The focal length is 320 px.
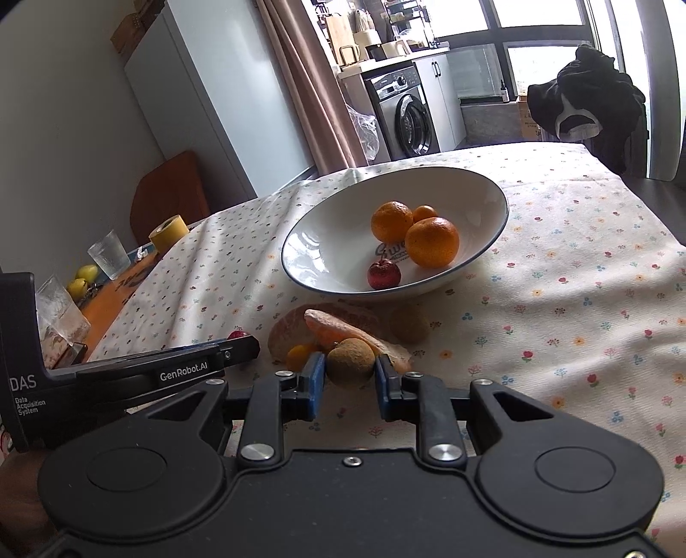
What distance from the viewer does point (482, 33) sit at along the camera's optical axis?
1.810 metres

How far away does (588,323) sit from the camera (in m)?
0.164

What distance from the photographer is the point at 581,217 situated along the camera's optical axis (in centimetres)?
23.7

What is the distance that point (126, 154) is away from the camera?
1.047m

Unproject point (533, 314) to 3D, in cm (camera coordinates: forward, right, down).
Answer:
(18.7, 12.0, 2.1)

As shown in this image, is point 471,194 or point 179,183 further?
point 179,183

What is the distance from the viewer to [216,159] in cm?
100.1

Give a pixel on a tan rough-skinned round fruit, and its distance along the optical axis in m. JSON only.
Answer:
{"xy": [351, 362], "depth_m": 0.130}

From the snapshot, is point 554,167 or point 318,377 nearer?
point 318,377

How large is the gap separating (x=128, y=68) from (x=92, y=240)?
76.0 centimetres

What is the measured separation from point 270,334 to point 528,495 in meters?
0.222

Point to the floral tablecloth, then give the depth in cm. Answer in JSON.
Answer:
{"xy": [558, 300], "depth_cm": 18.6}

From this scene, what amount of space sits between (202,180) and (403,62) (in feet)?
4.576

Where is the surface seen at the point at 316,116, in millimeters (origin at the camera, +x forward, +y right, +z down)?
(1133, -141, -655)

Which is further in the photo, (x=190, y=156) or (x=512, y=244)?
(x=190, y=156)

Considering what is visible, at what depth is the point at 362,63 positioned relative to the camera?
52.87 inches

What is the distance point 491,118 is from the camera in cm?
221.3

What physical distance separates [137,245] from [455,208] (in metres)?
1.369

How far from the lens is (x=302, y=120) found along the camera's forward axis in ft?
3.695
